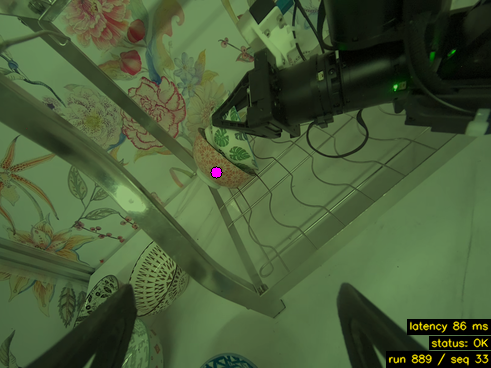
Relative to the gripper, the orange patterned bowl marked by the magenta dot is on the left.
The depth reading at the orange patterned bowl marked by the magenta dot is 29.9 centimeters.
